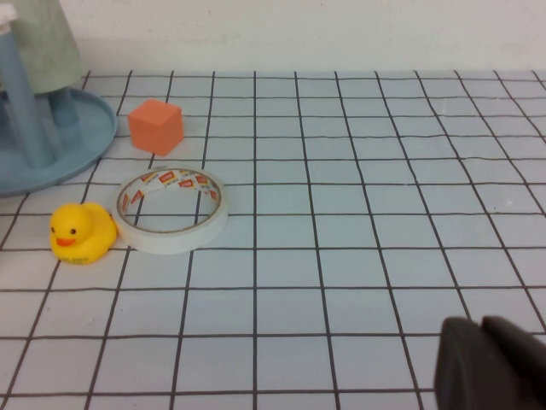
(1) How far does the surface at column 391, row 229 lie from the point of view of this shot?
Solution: 43.9 cm
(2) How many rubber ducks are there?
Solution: One duck.
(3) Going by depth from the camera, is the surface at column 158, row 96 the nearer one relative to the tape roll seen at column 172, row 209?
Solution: no
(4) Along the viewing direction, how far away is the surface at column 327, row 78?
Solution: 64.2 cm
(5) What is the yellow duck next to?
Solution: The yellow duck is next to a white roll of tape.
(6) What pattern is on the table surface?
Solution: The white surface has a grid of thin dark lines.
